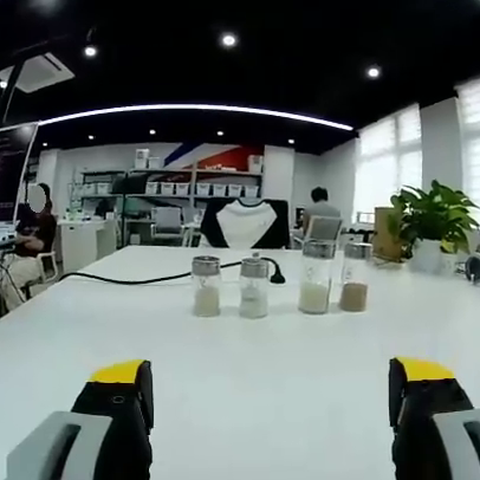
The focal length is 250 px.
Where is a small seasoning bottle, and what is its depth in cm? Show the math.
Position in the image: (318, 252)
Edge pixels: (301, 275), (330, 278)
Span in pixels = sqrt((330 - 301)^2 + (278 - 275)^2) = 29 px
Physical span ≈ 5.0 cm
Depth = focal length * physical span / span in pixels = 250 * 5.0 / 29 = 43.1 cm
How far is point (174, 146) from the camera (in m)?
4.86
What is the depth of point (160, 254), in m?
0.86
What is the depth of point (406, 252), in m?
1.06
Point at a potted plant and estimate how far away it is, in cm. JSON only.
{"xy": [423, 219], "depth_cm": 80.9}
